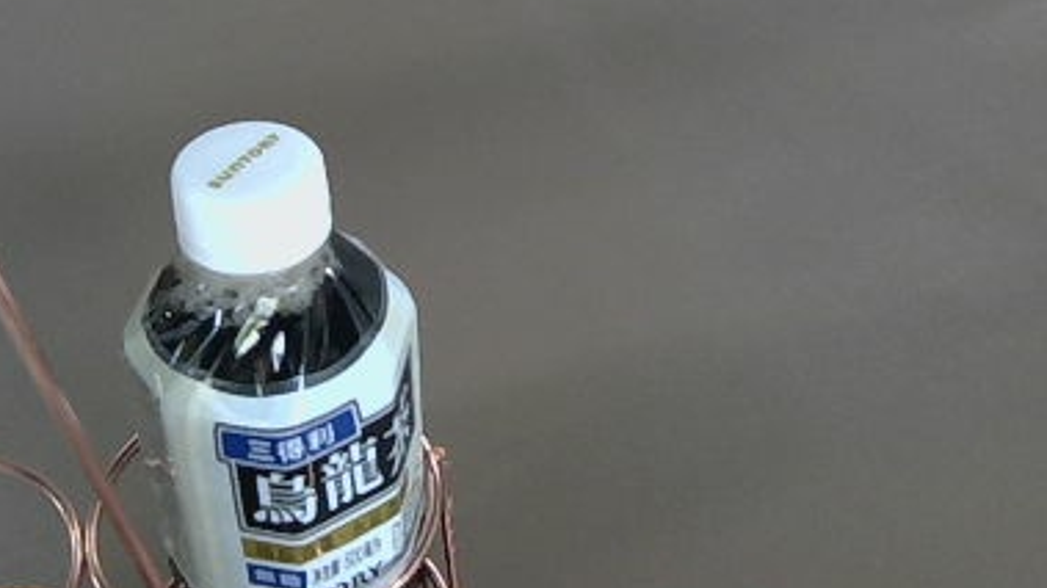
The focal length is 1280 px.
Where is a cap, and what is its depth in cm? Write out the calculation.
Position in the image: (252, 183)
Edge pixels: (176, 209), (326, 186)
Span in pixels = √((326 − 176)² + (209 − 186)²) = 152 px
Actual span ≈ 2.9 cm
Depth = focal length × actual span ÷ span in pixels = 1280 × 2.9 ÷ 152 = 24.4 cm
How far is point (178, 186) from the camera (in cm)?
24.6
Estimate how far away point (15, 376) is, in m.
0.529
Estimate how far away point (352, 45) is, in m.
0.725
